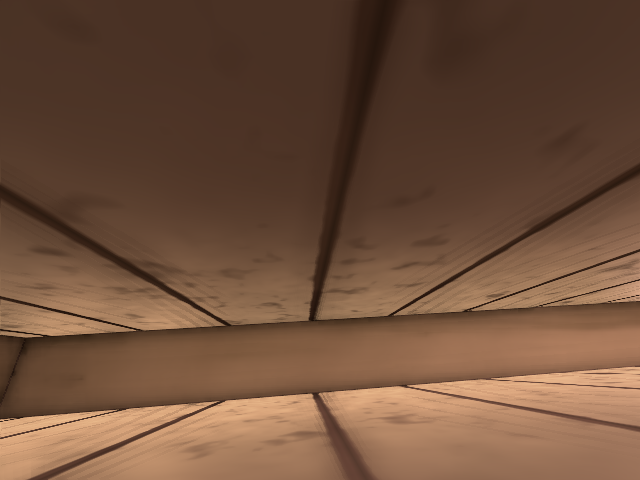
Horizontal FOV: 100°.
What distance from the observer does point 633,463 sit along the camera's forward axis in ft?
0.41

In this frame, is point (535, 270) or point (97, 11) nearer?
point (97, 11)

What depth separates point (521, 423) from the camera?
0.21 meters

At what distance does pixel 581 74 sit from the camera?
0.355 ft

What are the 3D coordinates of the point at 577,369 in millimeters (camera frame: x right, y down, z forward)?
(601, 302, 624)

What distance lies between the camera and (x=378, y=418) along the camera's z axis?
0.27 metres

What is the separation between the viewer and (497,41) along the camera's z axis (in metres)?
0.09

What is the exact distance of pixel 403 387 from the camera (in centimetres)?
55.0

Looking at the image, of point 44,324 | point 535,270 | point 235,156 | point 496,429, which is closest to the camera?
point 235,156

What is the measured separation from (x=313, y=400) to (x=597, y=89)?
1.602ft

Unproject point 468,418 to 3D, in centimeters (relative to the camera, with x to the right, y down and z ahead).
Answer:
(13.2, 15.9, 23.8)

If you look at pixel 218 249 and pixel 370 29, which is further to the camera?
pixel 218 249

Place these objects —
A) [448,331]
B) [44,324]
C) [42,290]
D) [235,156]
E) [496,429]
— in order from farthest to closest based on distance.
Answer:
1. [448,331]
2. [44,324]
3. [42,290]
4. [496,429]
5. [235,156]

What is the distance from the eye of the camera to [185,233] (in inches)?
8.11

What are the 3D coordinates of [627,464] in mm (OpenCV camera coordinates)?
(143, 104, 124)

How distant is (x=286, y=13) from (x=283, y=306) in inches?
17.05

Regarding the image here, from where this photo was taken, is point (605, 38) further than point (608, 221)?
No

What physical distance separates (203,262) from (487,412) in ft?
1.02

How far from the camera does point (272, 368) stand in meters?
0.58

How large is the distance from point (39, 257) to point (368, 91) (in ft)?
0.96

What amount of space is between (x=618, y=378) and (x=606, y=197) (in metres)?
0.44

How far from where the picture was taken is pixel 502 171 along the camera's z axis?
0.533 ft

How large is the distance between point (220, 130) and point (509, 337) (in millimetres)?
781
